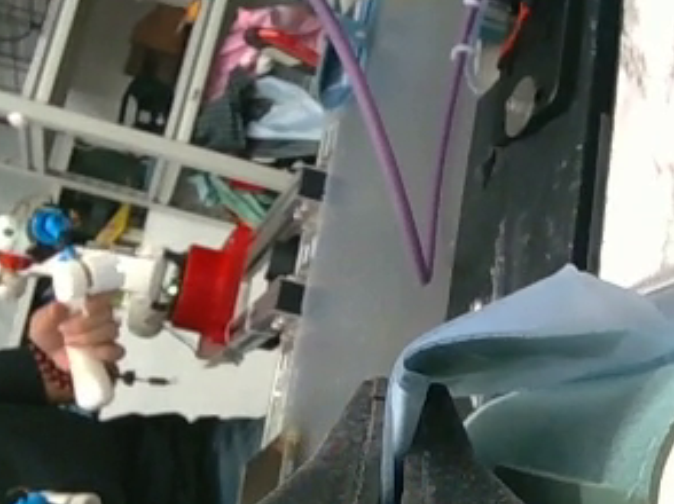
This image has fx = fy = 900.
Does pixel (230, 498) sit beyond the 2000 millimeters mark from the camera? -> No.
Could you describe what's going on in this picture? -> The view looks sideways past a pair of dark gripper jaws in a cluttered workspace. A person in dark clothes grips a white handle on a device with red and blue parts, beside a grey surface. Behind them, a pale frame or shelving holds a jumble of colourful fabrics, and a purple bar bent into a V shape shows near the middle.
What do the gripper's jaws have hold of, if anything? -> A piece of light blue fabric
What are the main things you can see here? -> Gripper jaws, blue fabric, purple V-shaped bar, a person's hand, white handle, red part, piled fabrics, pale frame
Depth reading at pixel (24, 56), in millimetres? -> 2398 millimeters.
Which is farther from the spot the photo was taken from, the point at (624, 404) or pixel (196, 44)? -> Pixel (196, 44).
